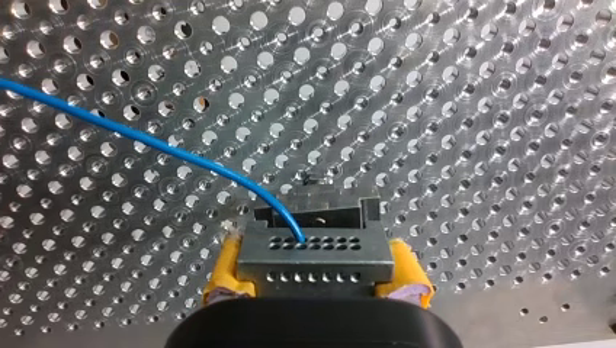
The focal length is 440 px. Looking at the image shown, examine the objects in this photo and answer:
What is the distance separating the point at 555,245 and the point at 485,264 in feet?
0.153

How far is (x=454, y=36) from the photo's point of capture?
235 millimetres

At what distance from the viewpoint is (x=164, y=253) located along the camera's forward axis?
292 millimetres

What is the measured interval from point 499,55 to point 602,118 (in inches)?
3.00

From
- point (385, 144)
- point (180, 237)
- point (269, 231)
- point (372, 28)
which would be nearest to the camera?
point (269, 231)

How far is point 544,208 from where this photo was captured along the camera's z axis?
11.07 inches

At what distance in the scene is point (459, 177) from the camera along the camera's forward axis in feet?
0.889

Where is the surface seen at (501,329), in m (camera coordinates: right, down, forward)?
(0.142, 0.106, 0.325)

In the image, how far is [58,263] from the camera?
29.4 cm

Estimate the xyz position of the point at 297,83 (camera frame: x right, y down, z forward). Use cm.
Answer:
(-0.7, -5.8, 24.4)

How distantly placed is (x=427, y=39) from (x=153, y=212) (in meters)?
0.193

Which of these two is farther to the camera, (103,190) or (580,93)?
(103,190)

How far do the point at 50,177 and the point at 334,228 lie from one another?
7.99 inches

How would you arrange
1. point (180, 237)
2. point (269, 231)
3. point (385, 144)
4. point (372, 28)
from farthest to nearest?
point (180, 237), point (385, 144), point (372, 28), point (269, 231)

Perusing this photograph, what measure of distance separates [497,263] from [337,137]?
14.4 centimetres

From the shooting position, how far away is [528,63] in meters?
0.242

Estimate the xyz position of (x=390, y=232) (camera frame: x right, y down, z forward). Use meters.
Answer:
(0.053, 0.031, 0.290)

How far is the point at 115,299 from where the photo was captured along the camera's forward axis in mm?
311

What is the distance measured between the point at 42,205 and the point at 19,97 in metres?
0.069

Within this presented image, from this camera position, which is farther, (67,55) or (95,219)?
(95,219)

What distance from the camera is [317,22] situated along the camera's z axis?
9.07 inches

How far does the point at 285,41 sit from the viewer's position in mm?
234

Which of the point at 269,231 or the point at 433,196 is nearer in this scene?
the point at 269,231
